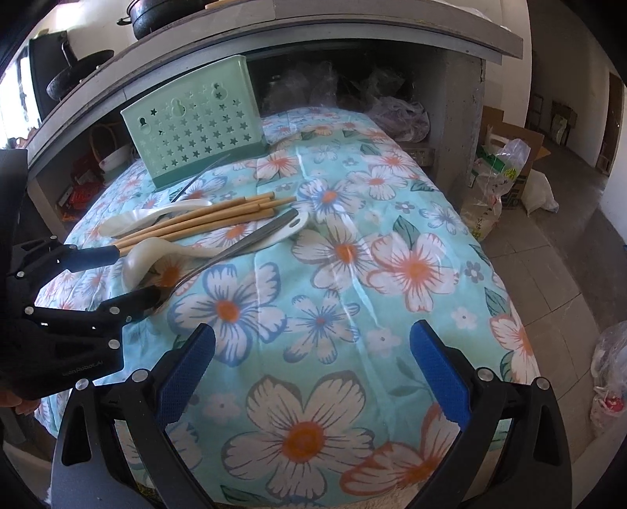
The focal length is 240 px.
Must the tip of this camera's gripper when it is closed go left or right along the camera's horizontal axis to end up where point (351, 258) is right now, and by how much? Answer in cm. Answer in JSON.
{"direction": "right", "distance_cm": 2.7}

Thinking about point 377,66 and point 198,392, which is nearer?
point 198,392

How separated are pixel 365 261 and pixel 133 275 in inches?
6.90

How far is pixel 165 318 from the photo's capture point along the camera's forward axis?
13.5 centimetres

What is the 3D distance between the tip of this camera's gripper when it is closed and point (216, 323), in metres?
0.058

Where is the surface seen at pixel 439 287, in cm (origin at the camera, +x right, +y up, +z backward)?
(8.4, -1.9, -14.0)

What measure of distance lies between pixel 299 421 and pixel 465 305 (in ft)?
0.389

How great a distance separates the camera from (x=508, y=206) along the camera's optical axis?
90.5 centimetres

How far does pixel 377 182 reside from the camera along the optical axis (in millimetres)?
226

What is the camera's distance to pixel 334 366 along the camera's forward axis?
0.110m

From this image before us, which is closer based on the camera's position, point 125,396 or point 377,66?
point 125,396

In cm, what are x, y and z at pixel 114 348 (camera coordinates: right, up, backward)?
(-10.0, -4.6, -8.6)

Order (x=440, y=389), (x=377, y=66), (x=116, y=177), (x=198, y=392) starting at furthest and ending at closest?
(x=116, y=177) > (x=377, y=66) > (x=198, y=392) > (x=440, y=389)

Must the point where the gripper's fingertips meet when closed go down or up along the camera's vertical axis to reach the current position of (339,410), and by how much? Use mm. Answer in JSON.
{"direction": "down", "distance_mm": 33}

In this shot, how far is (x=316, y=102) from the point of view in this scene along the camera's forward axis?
546 mm

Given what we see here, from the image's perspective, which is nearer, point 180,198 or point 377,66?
point 180,198

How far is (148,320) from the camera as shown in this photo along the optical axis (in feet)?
0.444

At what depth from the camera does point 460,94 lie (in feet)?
1.326

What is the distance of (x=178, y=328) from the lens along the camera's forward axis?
131mm

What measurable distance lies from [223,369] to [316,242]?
106 millimetres

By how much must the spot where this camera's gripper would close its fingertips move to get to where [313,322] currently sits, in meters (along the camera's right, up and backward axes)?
(0.000, 0.001, -0.001)

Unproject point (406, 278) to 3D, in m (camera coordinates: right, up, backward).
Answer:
(0.062, -0.013, -0.148)

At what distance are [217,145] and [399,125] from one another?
0.518 m

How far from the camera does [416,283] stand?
0.144m

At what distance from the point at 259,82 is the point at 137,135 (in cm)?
67.3

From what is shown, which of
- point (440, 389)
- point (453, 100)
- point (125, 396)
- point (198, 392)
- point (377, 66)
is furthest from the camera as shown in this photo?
point (377, 66)

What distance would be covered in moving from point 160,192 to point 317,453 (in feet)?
1.104
